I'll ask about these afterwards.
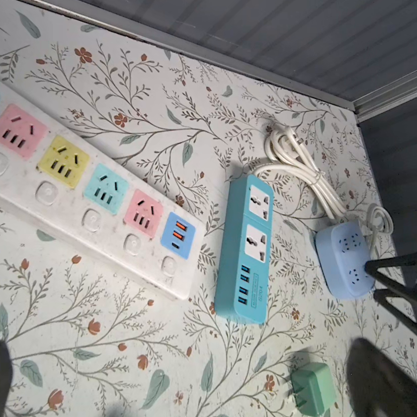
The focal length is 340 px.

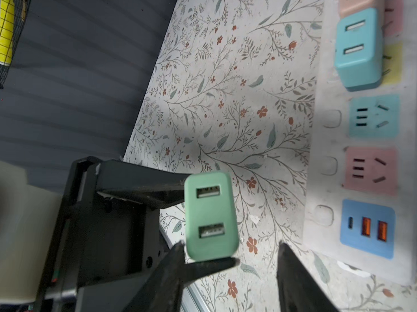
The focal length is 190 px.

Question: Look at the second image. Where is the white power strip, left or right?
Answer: Right.

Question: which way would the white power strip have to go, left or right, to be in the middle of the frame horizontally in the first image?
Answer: Right.

